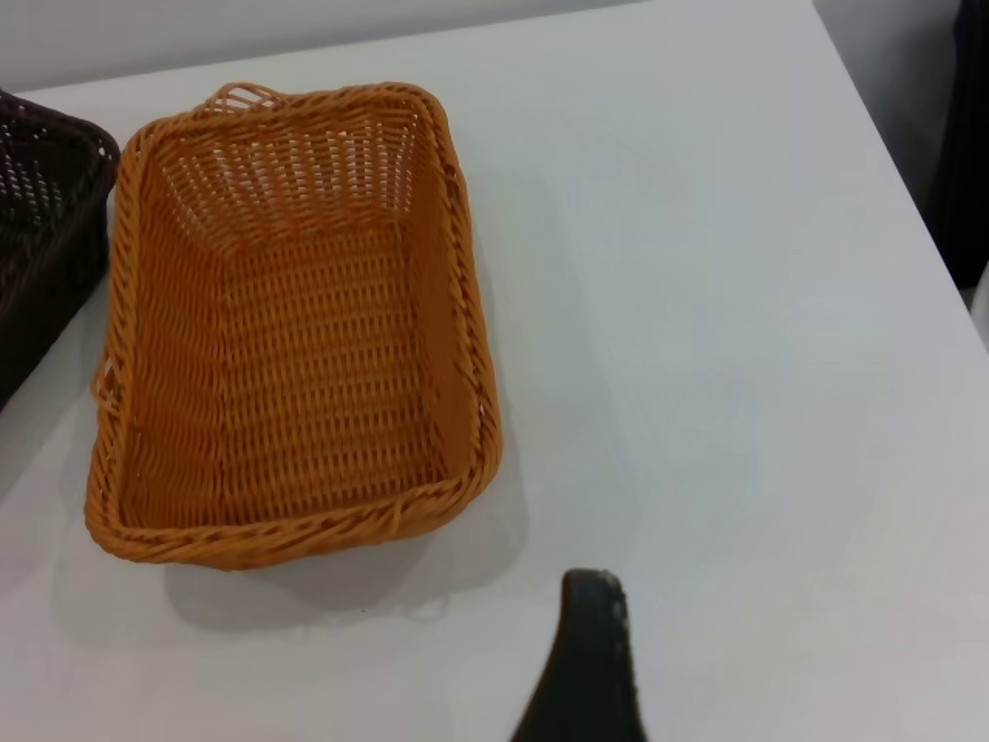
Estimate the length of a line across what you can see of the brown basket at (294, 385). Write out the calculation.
Real size: about 19.0 cm
Edge pixels: (110, 326), (482, 326)
Size in the image = 482 - 110 = 372 px
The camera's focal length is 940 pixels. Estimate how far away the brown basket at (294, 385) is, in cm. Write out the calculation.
Depth = focal length * real size / size in the image = 940 * 19.0 / 372 = 48.0 cm
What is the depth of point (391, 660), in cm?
43.4
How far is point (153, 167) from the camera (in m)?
0.549
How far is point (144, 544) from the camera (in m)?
0.411
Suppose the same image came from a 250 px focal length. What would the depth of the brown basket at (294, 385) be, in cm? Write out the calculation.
Depth = focal length * real size / size in the image = 250 * 19.0 / 372 = 12.8 cm
